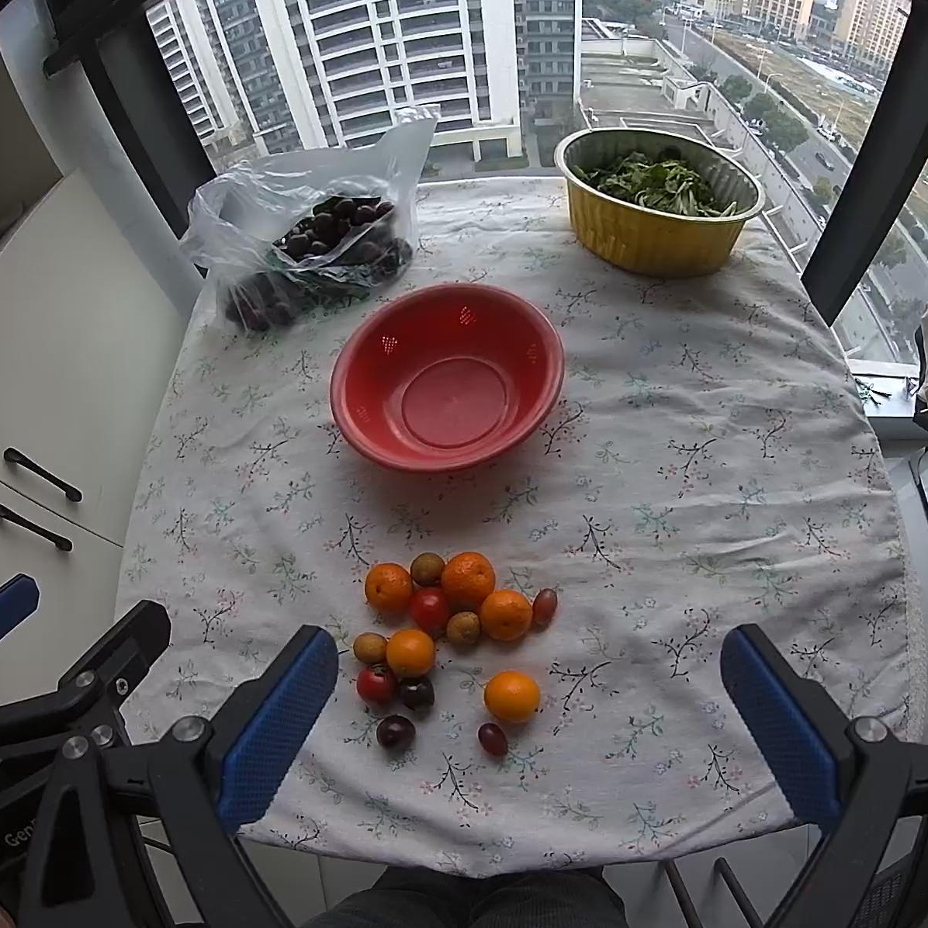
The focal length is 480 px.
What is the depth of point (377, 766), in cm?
30.7
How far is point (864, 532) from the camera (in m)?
0.349
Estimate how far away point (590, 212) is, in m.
0.440
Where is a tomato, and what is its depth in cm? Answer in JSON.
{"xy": [429, 605], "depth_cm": 32.9}
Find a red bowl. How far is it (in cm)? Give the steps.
Position in the image: (450, 374)
Edge pixels: (335, 420), (557, 335)
Size in the image = √((557 - 335)² + (420 - 335)²) = 238 px
Actual size ≈ 19.5 cm
Distance = focal length × actual size / size in the image = 480 × 19.5 / 238 = 39.3 cm
